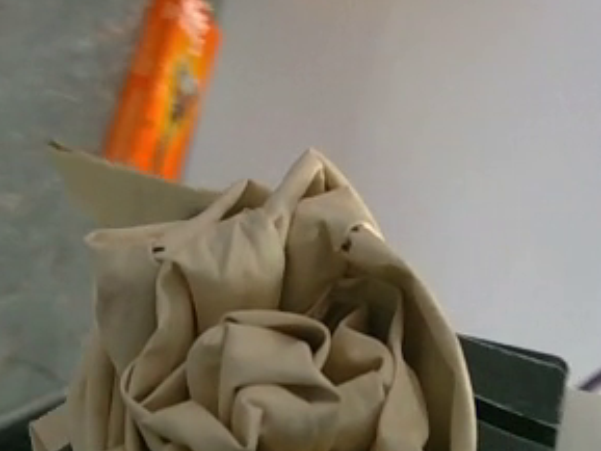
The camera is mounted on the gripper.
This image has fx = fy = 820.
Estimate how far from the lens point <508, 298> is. I'd estimate 0.792 metres.
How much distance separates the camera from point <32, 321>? Looks like 0.581 metres.
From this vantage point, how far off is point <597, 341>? It's 0.775 metres away.
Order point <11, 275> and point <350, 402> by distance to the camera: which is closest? Should be point <350, 402>.
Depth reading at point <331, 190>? 0.113 metres.
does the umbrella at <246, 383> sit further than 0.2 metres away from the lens No
